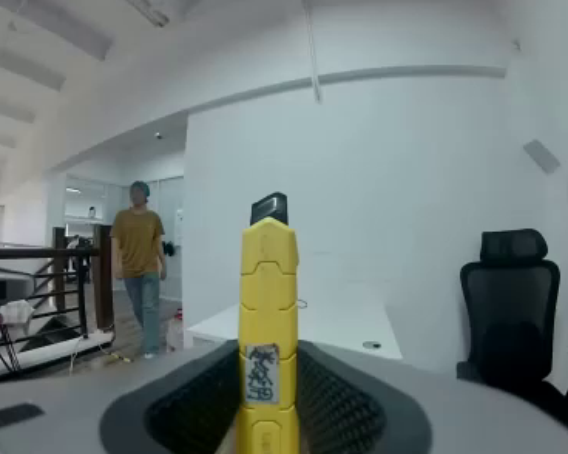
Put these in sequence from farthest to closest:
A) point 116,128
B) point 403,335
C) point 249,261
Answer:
1. point 116,128
2. point 403,335
3. point 249,261

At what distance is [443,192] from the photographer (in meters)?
1.164

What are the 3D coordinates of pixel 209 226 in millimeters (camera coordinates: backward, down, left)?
(-1598, -6, 530)

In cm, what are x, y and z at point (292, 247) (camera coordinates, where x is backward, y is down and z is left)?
(-11.2, 1.0, -0.4)

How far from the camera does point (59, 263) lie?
8.326ft

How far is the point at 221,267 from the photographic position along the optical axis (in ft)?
5.063

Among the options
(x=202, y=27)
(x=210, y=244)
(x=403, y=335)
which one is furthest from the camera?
(x=202, y=27)

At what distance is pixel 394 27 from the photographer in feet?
4.060

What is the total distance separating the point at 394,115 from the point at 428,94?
26.9 cm

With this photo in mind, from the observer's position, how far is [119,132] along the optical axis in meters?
1.984

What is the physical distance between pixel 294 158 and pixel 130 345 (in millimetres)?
2583

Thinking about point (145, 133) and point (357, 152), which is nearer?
point (357, 152)

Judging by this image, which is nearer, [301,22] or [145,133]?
[301,22]

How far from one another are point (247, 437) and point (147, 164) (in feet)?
17.390

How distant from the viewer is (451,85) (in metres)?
1.168

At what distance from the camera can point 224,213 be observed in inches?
61.60

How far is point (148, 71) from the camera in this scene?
1.946m

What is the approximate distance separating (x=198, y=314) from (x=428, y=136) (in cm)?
191.4

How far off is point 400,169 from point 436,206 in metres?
0.285

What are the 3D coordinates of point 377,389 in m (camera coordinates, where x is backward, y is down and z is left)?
(-0.062, 0.051, -0.030)

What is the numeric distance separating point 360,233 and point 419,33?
1.420 metres

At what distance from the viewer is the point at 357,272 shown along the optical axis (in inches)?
50.27
